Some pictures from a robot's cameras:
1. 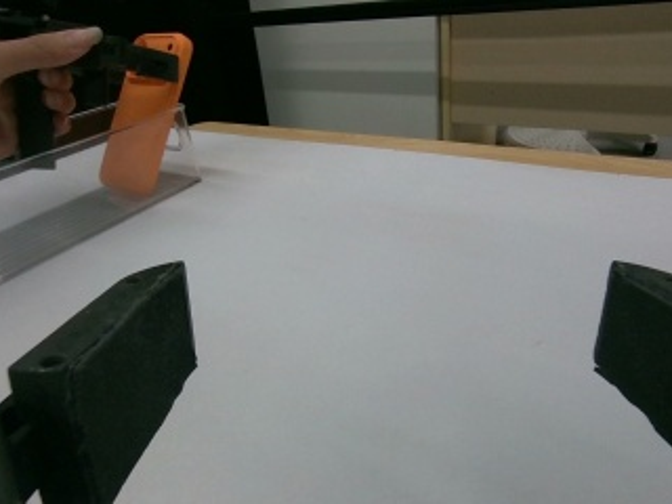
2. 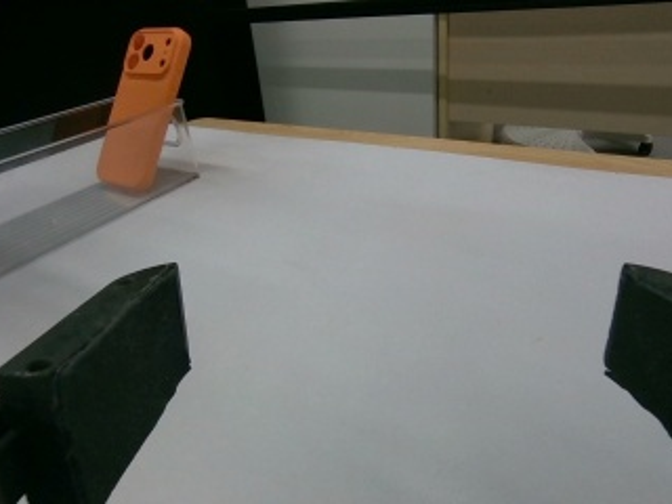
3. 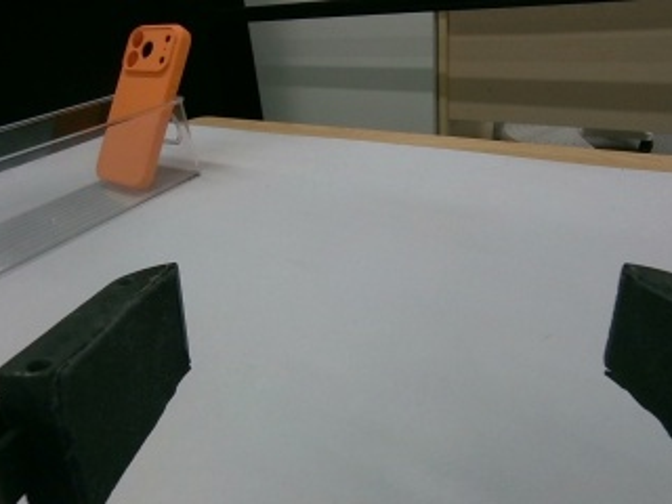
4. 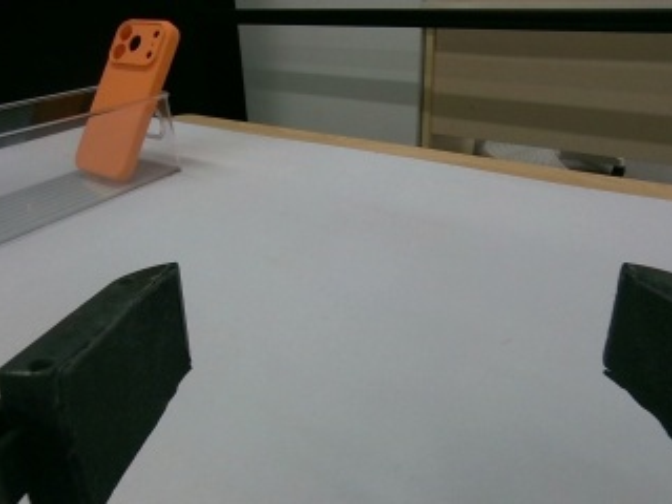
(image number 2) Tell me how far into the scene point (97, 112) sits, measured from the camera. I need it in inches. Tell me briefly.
It's about 18 inches away.

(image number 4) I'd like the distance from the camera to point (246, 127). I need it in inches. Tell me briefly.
Point (246, 127) sits about 24 inches away.

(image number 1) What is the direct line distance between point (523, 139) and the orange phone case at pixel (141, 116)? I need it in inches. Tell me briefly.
About 68 inches, straight-line.

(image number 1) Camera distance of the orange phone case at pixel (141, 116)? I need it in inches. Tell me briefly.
It's 17 inches away.

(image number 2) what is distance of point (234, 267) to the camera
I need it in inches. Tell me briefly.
Depth: 12 inches.

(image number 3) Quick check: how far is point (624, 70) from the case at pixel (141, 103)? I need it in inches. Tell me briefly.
Estimated: 50 inches.

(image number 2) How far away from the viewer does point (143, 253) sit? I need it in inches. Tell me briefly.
13 inches, roughly.

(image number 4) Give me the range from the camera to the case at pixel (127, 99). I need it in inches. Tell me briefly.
I'd estimate 17 inches.

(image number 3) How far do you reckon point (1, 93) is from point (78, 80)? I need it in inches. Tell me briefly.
Roughly 7 inches in a straight line.

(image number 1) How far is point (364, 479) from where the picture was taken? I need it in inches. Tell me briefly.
That's 7 inches.

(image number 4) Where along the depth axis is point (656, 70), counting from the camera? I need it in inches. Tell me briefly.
The camera is 45 inches from point (656, 70).

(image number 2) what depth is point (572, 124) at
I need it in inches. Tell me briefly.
Roughly 52 inches.

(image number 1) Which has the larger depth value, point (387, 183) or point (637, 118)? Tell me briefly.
It would be point (637, 118).

